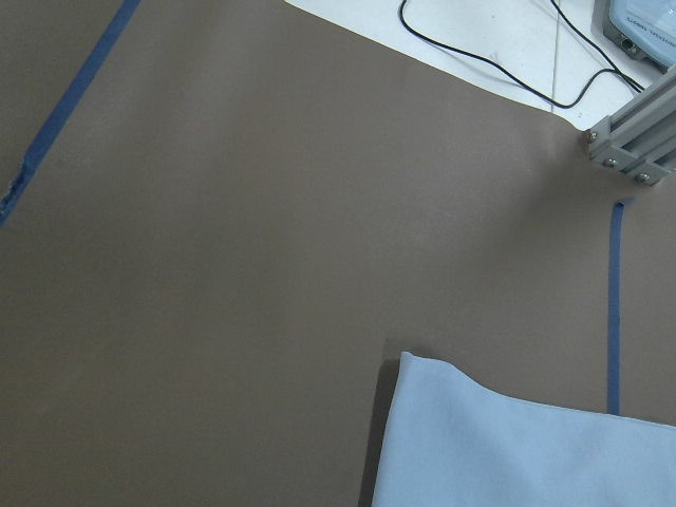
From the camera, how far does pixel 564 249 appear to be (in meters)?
0.373

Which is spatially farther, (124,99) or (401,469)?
(124,99)

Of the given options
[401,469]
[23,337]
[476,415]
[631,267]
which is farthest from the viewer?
[631,267]

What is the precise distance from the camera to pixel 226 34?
353 millimetres

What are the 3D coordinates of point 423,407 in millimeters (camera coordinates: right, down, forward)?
(50, 90, 292)

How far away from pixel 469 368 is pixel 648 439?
0.457 ft

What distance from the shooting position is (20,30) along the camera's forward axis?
0.307 metres

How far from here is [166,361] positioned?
26.4 centimetres

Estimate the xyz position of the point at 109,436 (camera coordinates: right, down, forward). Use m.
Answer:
(-0.114, 0.090, 0.244)

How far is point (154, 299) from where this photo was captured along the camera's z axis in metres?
0.273

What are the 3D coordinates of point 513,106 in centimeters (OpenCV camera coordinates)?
(14.7, -12.6, 41.1)

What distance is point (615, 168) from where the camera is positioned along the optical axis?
1.356 feet

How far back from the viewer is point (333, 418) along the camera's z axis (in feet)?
0.916

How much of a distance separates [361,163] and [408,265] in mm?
80

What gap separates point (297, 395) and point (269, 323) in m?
0.044

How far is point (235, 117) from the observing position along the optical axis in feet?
1.082

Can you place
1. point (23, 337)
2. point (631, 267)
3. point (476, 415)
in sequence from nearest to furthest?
1. point (23, 337)
2. point (476, 415)
3. point (631, 267)

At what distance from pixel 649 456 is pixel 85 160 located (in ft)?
1.344

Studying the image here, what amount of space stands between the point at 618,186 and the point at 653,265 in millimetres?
71

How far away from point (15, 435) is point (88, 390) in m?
0.036

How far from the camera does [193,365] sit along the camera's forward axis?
267 millimetres

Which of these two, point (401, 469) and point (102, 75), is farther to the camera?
point (102, 75)

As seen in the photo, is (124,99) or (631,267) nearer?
(124,99)
